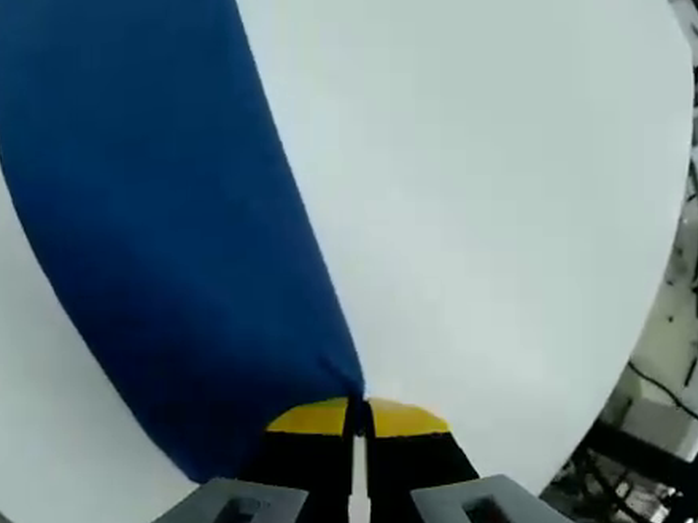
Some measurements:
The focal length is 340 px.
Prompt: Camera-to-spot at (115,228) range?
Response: Somewhere near 94 mm.

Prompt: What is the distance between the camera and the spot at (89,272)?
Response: Close to 92 mm.

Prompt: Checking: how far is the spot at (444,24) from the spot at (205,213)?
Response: Roughly 136 mm in a straight line.

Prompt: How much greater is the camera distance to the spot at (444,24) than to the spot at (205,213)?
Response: 23 mm behind.

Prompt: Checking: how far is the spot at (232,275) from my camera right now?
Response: Roughly 110 mm from the viewpoint.

